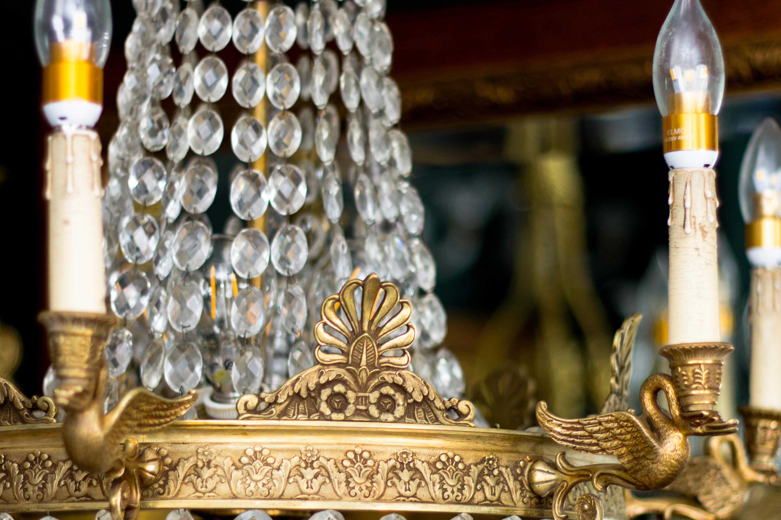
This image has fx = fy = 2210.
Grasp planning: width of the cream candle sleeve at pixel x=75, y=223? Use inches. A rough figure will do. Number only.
1
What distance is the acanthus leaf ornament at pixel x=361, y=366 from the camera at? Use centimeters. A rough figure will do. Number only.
113
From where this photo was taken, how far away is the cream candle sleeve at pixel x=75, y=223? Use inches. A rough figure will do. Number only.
41
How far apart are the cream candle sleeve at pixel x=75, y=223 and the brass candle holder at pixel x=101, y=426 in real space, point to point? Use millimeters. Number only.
99
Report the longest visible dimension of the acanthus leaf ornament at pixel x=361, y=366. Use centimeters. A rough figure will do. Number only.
12
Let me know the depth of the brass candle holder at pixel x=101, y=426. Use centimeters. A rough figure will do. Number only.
105
